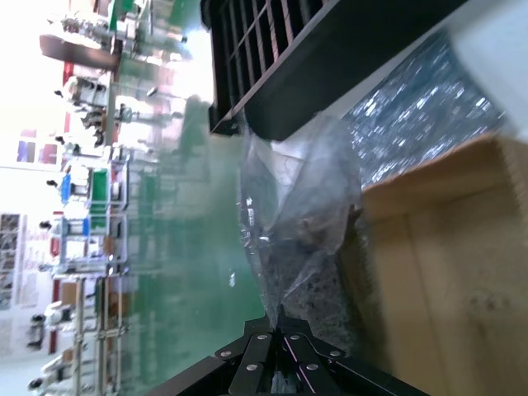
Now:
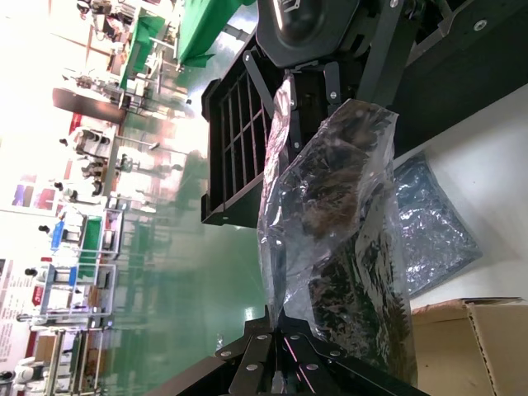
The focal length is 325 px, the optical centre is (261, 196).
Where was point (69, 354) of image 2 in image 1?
[92, 298]
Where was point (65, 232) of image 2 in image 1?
[73, 185]
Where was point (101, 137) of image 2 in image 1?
[96, 84]
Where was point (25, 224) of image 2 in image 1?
[33, 179]
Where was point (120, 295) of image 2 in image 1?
[133, 243]
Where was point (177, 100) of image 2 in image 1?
[172, 41]
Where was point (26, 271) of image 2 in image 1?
[41, 225]
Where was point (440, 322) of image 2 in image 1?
[458, 199]
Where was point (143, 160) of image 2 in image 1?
[142, 109]
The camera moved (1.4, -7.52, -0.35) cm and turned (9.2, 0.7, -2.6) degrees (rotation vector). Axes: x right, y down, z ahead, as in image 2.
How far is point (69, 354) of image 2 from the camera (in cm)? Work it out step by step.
In image 1: (92, 298)
Lens distortion: small
Corrected for the turn = (92, 298) rotated by (-9.2, -0.7, 2.6) degrees = (70, 351)
Parallax in y = 351 - 354 = -3 px, too small to triangulate
Depth by eye ≈ 551.6 cm
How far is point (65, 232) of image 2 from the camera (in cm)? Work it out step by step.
In image 1: (73, 185)
Lens distortion: small
Corrected for the turn = (73, 185) rotated by (-9.2, -0.7, 2.6) degrees = (66, 229)
Parallax in y = 229 - 232 = -3 px, too small to triangulate
Depth by eye ≈ 595.7 cm
